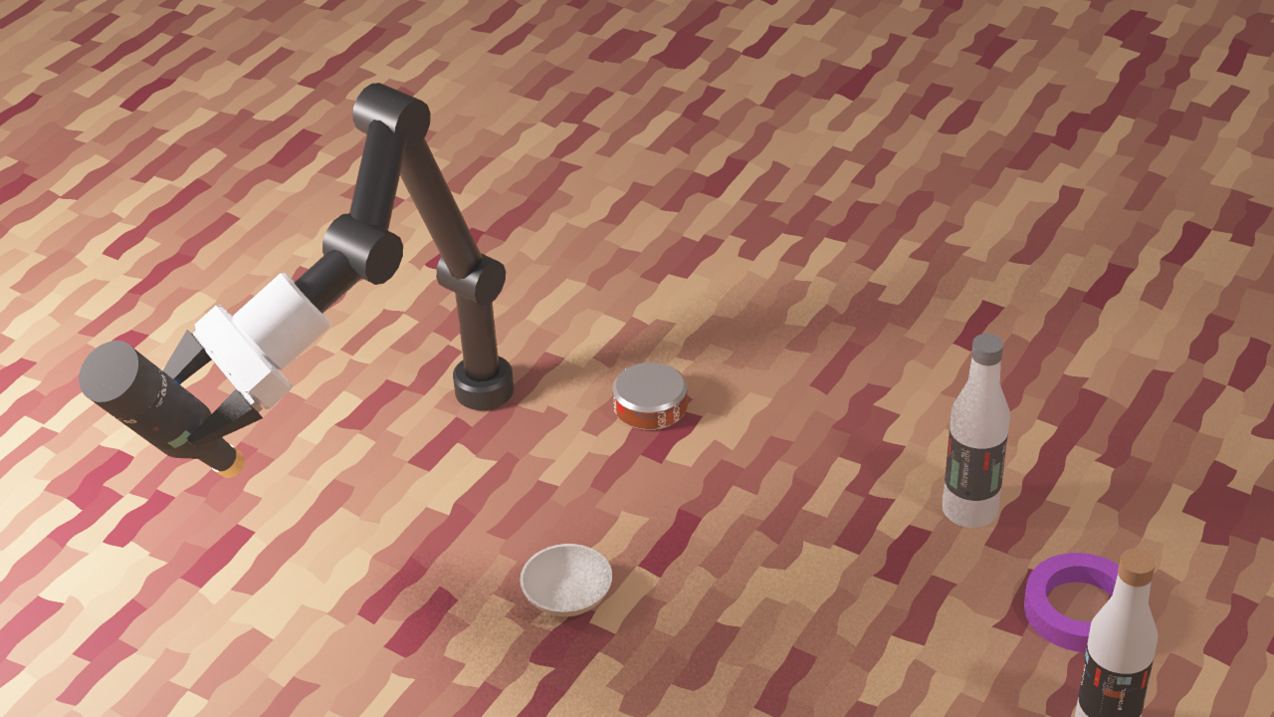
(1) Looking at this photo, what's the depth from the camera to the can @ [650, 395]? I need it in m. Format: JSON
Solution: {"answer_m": 2.18}
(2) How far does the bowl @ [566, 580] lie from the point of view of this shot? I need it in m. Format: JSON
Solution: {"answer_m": 2.01}
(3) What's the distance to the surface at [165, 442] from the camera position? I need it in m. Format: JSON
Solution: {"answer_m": 1.80}
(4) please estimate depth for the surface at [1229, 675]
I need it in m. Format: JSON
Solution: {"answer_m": 1.89}
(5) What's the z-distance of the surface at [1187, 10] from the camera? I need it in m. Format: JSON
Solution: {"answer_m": 2.84}
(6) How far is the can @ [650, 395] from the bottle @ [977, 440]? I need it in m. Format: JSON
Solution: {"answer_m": 0.39}
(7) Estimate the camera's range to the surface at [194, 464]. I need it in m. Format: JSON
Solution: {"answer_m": 2.17}
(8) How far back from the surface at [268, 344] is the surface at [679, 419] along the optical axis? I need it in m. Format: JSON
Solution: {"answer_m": 0.39}
